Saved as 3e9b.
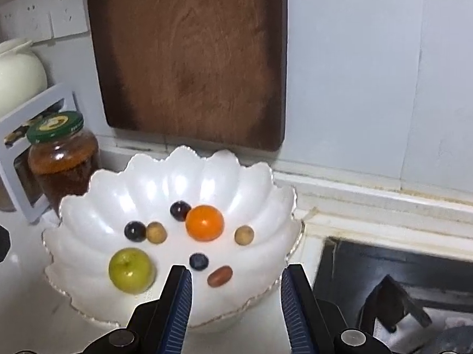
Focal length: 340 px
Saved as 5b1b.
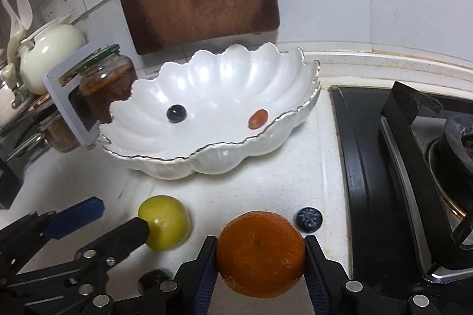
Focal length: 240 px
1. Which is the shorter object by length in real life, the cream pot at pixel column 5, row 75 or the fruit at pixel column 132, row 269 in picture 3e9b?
The fruit
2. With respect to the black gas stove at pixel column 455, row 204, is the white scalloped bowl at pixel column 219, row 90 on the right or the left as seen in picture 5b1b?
Left
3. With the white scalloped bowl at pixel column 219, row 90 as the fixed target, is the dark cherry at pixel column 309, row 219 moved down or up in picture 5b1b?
Up
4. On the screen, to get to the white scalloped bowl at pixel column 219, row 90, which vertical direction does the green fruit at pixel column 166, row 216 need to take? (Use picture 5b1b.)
Up
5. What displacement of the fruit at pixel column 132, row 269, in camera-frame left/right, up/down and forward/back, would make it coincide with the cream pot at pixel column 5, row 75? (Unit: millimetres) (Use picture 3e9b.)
233 millimetres left, 242 millimetres up, 74 millimetres forward
